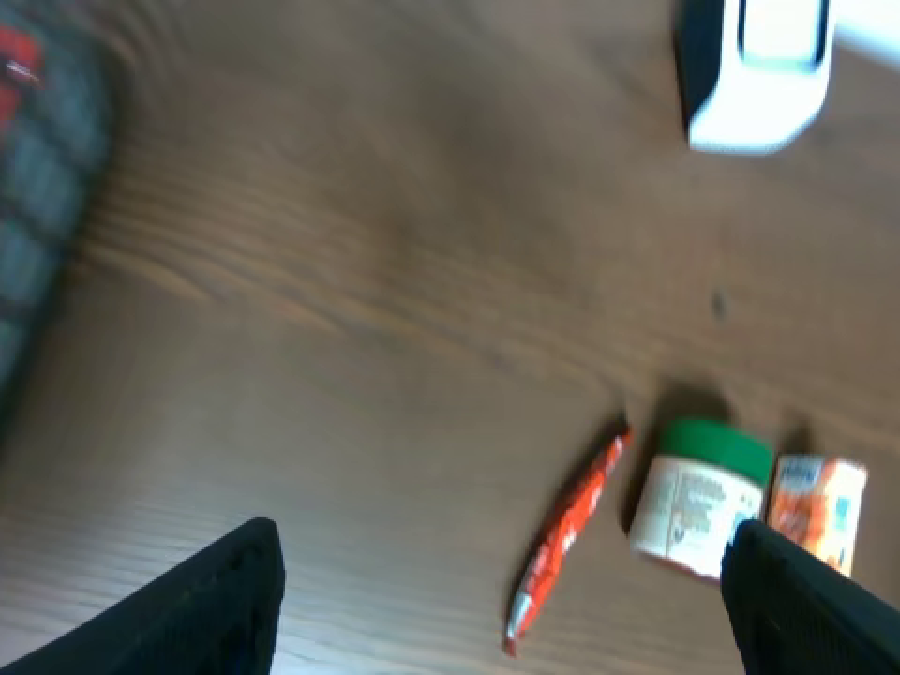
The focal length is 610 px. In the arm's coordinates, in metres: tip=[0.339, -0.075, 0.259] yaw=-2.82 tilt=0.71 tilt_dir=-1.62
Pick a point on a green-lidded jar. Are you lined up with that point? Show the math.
Green-lidded jar: pixel (713, 462)
Where the gripper would land if lowered straight down: (356, 484)
Gap right in the image ≈ 0.191 m
Gap up in the image ≈ 0.013 m
Image right, in the arm's axes = (cos(yaw), sin(yaw)) = (cos(-2.82), sin(-2.82)) = (-0.949, -0.316)
Image up, in the arm's axes = (-sin(yaw), cos(yaw)) = (0.316, -0.949)
Move = gap right * image right + gap up * image up = 0.191 * (-0.949, -0.316) + 0.013 * (0.316, -0.949) = (-0.177, -0.073) m
Goal = tip + move = (0.339, -0.075) + (-0.177, -0.073) = (0.162, -0.148) m
Distance to move = sqrt((-0.177)^2 + (-0.073)^2) = 0.191 m
Lined up (within 0.02 m)? 0.191 >= 0.02, so no
